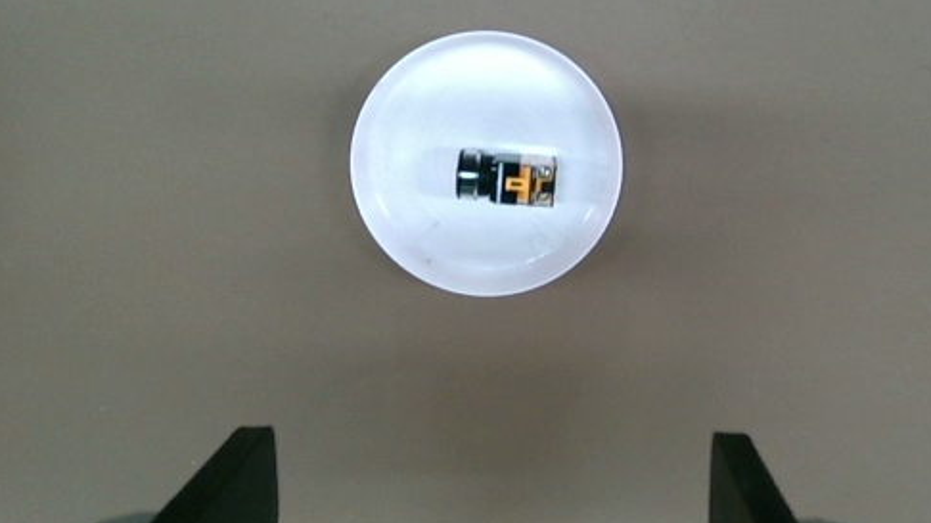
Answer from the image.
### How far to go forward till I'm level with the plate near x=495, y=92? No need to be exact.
Approx. 0.35 meters.

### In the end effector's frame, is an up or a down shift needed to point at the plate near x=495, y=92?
Up.

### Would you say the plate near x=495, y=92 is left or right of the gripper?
Left.

